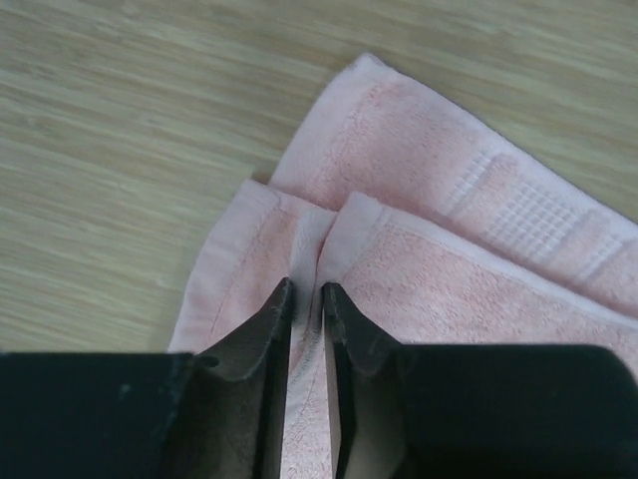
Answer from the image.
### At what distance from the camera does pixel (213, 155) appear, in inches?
Roughly 6.5 in.

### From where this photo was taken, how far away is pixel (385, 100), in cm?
15.0 cm from the camera.

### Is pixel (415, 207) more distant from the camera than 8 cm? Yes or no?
Yes

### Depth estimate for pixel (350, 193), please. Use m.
0.159 m, roughly.

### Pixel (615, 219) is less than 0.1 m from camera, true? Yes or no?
No

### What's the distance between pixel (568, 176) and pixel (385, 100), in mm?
79 mm

